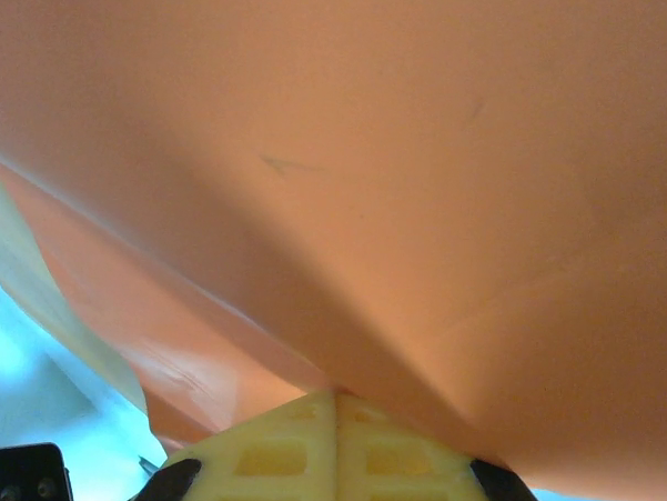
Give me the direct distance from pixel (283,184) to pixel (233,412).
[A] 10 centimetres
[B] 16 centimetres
[A]

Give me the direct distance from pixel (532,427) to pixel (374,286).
3 centimetres

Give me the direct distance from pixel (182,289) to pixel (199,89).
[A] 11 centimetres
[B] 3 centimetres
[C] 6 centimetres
[C]

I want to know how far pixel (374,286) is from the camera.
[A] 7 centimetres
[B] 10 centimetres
[A]

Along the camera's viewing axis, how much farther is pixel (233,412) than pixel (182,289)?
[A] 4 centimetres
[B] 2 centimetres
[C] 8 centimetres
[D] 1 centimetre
[A]

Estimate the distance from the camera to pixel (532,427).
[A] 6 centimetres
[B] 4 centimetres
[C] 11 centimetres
[A]

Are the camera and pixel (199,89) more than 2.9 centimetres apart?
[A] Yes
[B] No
[A]

